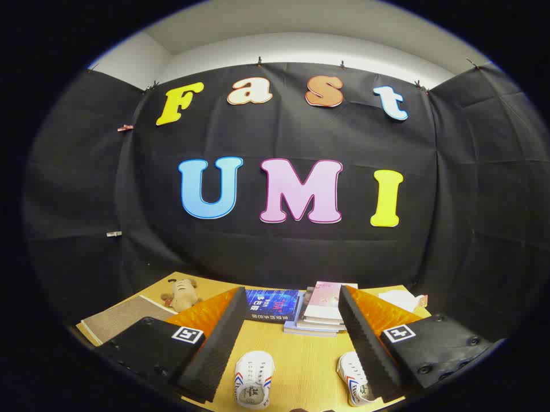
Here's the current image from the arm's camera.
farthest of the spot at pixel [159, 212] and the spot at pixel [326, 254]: The spot at pixel [159, 212]
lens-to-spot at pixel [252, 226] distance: 835 mm
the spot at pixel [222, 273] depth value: 878 mm
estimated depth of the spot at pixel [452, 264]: 606 mm
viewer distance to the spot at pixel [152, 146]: 897 mm
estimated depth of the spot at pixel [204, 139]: 845 mm
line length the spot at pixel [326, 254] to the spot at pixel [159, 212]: 914 mm
